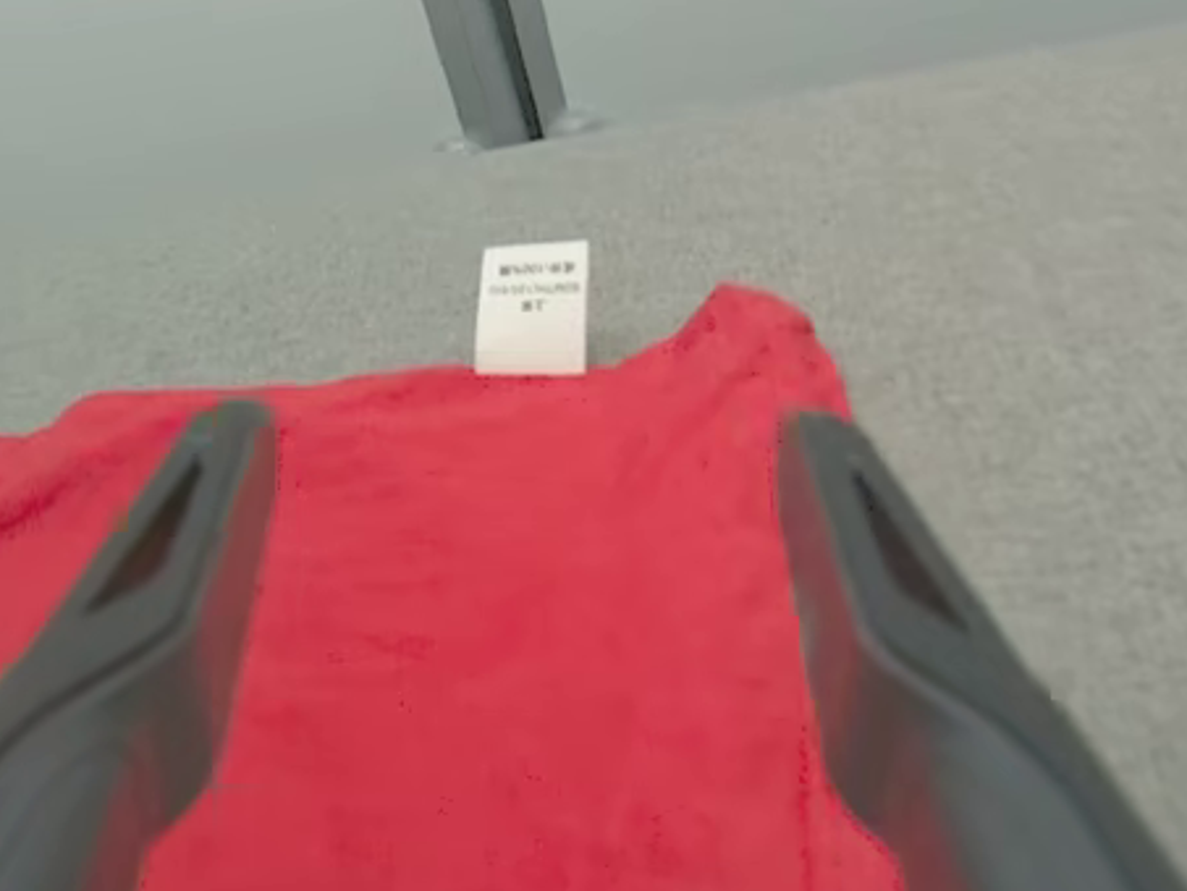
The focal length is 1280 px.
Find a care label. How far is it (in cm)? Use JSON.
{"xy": [530, 276], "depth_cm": 29.3}
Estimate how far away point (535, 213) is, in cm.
38.4
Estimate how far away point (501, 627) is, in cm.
23.4
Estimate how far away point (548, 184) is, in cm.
40.1
